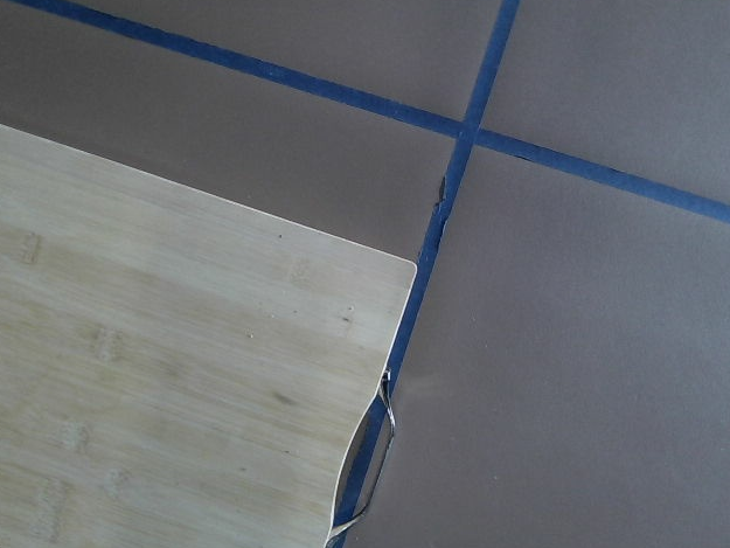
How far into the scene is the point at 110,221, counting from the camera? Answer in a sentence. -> Relative to the camera, the point at 110,221 sits at a depth of 32.0cm.
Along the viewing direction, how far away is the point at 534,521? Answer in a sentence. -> The photo places the point at 534,521 at a depth of 32.7cm.
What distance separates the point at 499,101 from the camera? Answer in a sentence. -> Relative to the camera, the point at 499,101 sits at a depth of 32.2cm.
